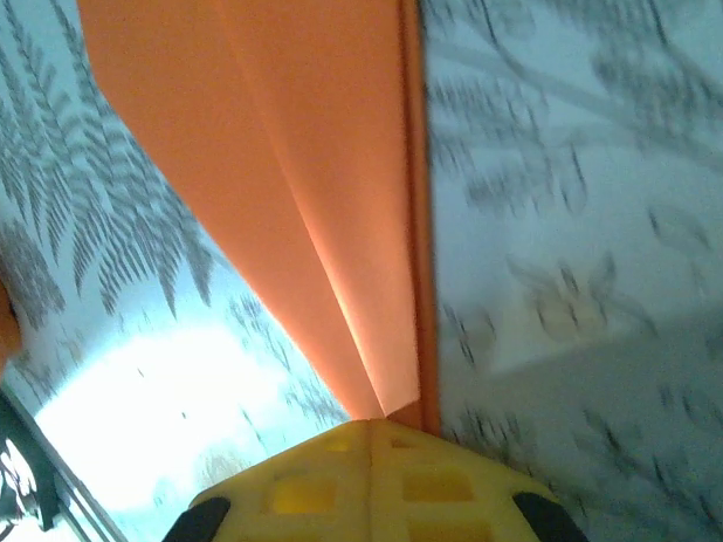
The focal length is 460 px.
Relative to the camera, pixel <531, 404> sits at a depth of 7.1 cm.
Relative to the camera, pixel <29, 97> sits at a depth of 15.0 cm.
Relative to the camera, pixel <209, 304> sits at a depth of 11.9 cm.
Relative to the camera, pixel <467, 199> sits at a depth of 6.8 cm.
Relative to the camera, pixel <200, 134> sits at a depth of 9.9 cm.
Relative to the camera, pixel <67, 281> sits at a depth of 17.7 cm.
